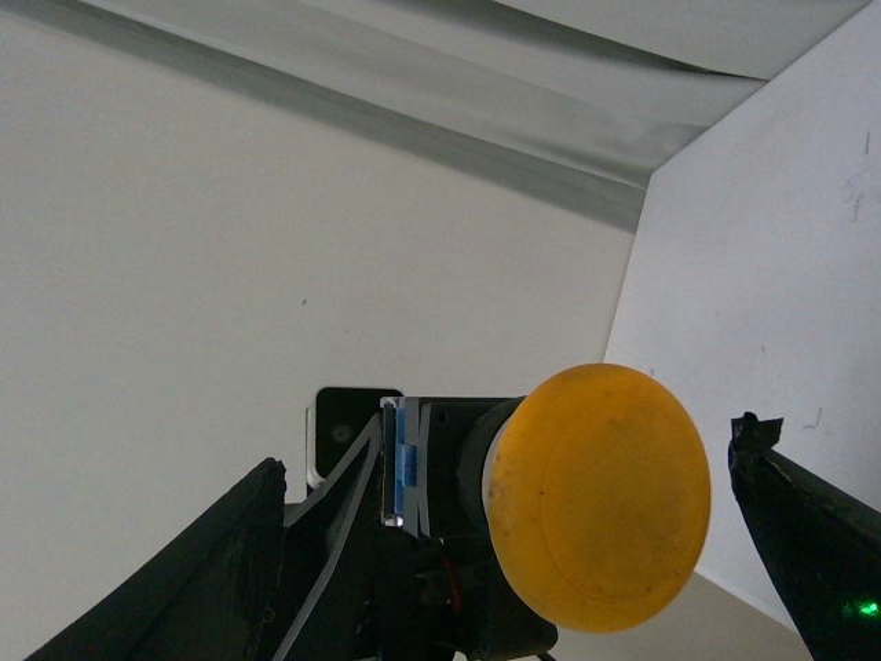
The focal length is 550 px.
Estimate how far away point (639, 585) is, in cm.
7.7
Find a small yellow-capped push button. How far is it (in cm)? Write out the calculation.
Pixel: (598, 503)
Edges: (598, 364), (598, 631)
Apparent size = 631 - 364 = 267 px
True size ≈ 3.8 cm
Depth = focal length · true size / apparent size = 550 · 3.8 / 267 = 7.8 cm
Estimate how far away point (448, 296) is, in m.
0.798
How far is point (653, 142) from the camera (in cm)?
70.5
